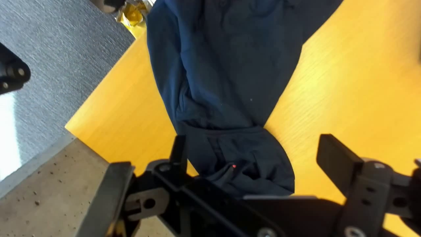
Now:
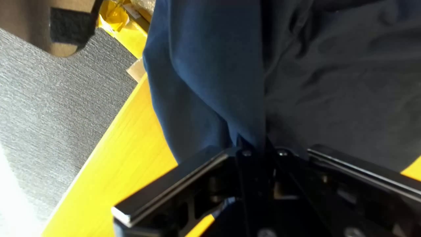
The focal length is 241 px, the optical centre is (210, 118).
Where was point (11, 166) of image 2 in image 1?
[21, 138]
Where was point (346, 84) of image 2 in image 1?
[247, 45]
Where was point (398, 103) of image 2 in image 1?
[273, 59]
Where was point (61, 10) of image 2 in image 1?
out of view
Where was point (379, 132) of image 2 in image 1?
[265, 75]
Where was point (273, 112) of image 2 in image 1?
[209, 54]
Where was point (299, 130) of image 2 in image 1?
[223, 67]
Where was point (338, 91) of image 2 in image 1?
[243, 48]
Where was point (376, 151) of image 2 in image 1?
[264, 86]
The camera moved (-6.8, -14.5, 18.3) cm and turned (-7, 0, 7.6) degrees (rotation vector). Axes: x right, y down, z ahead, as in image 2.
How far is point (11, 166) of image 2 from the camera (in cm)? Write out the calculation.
Match in image 1: (21, 138)
Lens distortion: small
Corrected for the turn = (21, 138) rotated by (7, 0, -7.6) degrees = (25, 133)
Disparity in y = 133 − 166 = -33 px
Pixels from centre = 133 − 118 = 15 px
Depth = (focal length × move down − pixels from centre × move ahead) ÷ disparity = (241 × (-14.5) − 15 × 18.3) ÷ (-33) = (-3494.5 − 274.5) ÷ (-33) = -3769 ÷ (-33) = 114.2 cm
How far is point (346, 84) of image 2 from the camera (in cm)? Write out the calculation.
Match in image 1: (247, 45)
Lens distortion: small
Corrected for the turn = (247, 45) rotated by (7, 0, -7.6) degrees = (236, 7)
Disparity in x = 236 − 346 = -110 px
Pixels from centre = 236 − 210 = 26 px
Depth = (focal length × move right − pixels from centre × move ahead) ÷ disparity = (241 × (-6.8) − 26 × 18.3) ÷ (-110) = (-1638.8 − 475.8) ÷ (-110) = -2114.6 ÷ (-110) = 19.2 cm
